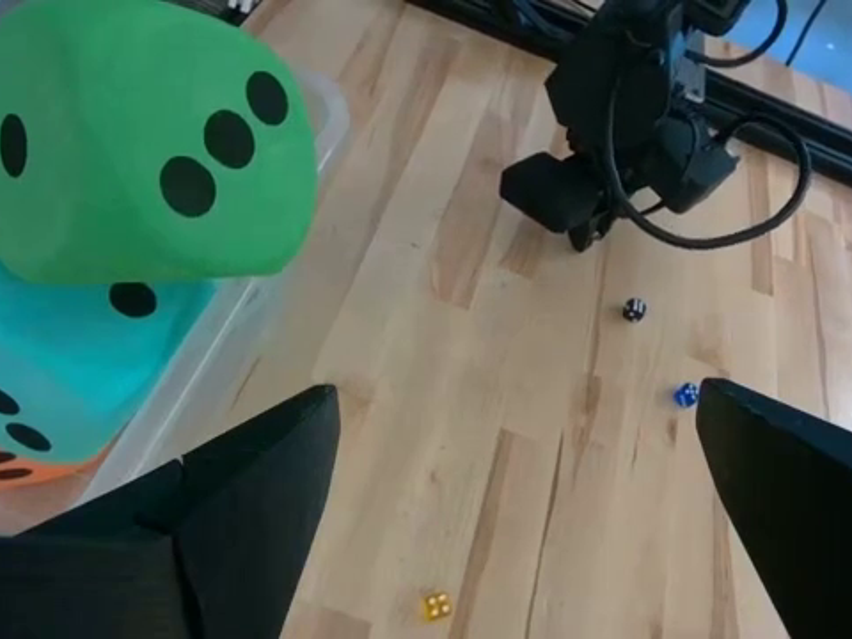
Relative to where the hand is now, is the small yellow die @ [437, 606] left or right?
left
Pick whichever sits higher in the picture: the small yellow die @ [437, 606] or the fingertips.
the fingertips
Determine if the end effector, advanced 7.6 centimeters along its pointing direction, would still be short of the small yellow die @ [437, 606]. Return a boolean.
true
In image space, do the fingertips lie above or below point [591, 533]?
above
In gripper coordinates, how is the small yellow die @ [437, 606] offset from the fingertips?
3.4 centimeters to the left, 21.6 centimeters down and 15.4 centimeters forward
